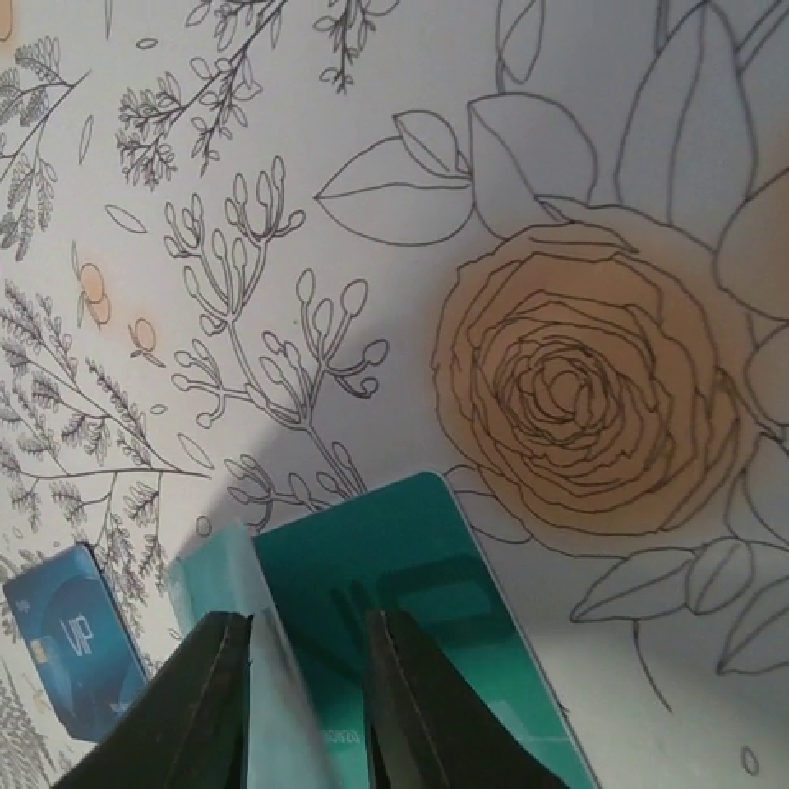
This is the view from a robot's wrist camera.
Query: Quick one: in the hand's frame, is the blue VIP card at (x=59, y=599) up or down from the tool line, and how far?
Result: 0.08 meters down
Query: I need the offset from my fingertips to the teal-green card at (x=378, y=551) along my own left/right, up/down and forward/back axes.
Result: 0.01 meters right / 0.00 meters up / 0.02 meters forward
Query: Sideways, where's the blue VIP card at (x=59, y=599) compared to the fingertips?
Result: 0.08 meters left
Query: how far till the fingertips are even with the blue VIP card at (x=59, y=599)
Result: 0.10 meters
